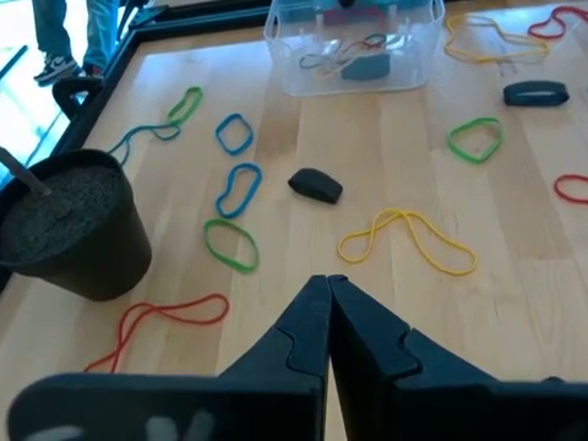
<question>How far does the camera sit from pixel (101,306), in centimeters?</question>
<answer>Estimated at 35.5cm.</answer>
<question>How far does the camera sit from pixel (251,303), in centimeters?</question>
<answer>Estimated at 33.7cm.</answer>
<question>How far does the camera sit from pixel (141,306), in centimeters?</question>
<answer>Estimated at 35.0cm.</answer>
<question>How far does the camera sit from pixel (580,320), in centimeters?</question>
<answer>Estimated at 29.1cm.</answer>
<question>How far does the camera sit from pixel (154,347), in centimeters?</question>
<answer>Estimated at 32.5cm.</answer>
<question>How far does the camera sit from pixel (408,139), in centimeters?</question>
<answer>Estimated at 42.8cm.</answer>
